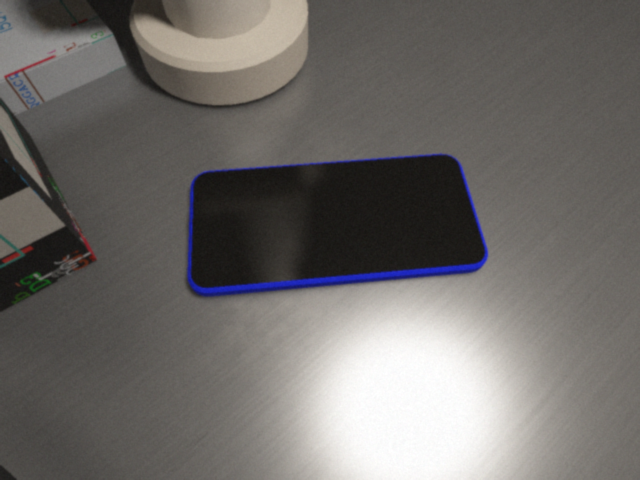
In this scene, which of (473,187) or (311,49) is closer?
(473,187)

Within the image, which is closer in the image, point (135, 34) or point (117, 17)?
point (135, 34)

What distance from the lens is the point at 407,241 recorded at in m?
0.252

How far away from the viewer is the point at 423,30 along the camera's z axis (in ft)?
1.139

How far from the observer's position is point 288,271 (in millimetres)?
242

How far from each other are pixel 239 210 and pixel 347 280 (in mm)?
72

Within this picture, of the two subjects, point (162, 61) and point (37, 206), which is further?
point (162, 61)

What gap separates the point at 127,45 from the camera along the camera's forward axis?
33.4cm

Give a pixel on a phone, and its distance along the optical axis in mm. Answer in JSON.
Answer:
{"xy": [331, 224], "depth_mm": 256}

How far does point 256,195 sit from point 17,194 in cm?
11.5

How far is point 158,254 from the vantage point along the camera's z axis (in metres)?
0.255

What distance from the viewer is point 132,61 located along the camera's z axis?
32.7 cm

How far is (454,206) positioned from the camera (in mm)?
263

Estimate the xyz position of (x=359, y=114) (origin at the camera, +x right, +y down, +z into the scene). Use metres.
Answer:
(0.026, -0.083, 0.306)

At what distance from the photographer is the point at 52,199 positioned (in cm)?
22.8

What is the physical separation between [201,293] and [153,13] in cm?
18.8

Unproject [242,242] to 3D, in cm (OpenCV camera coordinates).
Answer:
(-4.2, 0.1, 25.0)

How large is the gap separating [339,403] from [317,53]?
24.0 cm
